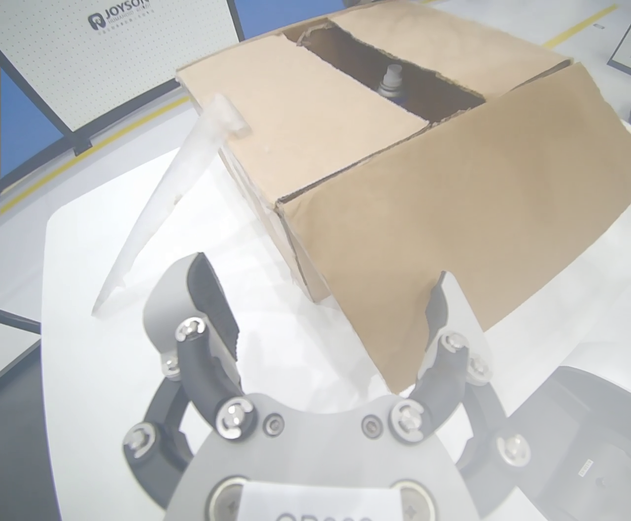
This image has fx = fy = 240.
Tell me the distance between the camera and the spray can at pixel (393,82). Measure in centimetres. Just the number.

27.8

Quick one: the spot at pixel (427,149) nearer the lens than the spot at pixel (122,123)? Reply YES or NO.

YES

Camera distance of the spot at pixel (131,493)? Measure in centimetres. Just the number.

20.1

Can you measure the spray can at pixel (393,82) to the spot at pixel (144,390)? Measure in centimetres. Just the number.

45.5

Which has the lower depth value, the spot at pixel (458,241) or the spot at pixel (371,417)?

spot at pixel (371,417)

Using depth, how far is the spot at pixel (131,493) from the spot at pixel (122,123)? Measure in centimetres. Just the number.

240.4

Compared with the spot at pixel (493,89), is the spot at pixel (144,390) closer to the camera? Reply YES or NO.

NO

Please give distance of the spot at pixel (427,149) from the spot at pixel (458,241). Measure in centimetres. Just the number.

6.0

